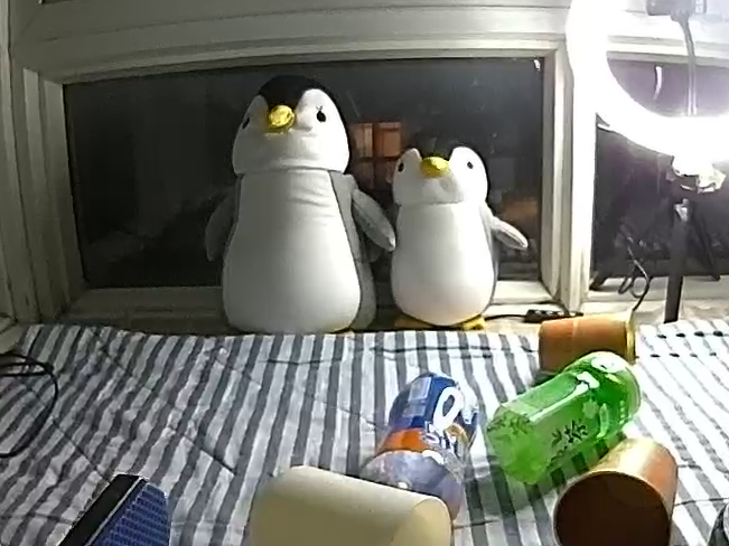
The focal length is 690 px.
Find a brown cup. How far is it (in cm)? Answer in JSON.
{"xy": [614, 518], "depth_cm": 40.1}
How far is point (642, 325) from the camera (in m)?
0.800
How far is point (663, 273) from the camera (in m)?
0.824
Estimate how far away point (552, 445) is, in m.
0.473
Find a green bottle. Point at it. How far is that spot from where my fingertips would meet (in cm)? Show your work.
Where the fingertips would meet: at (451, 456), depth: about 13.1 cm
Green bottle: at (589, 402), depth: about 50.6 cm
Forward = object depth - fingertip depth = 50.6 - 13.1 = 37.5 cm
Right of the fingertips: about 10.3 cm
Down from the fingertips: about 5.9 cm
Total distance = sqrt(forward^2 + right^2 + down^2) = sqrt(37.5^2 + 10.3^2 + 5.9^2) = 39.3 cm
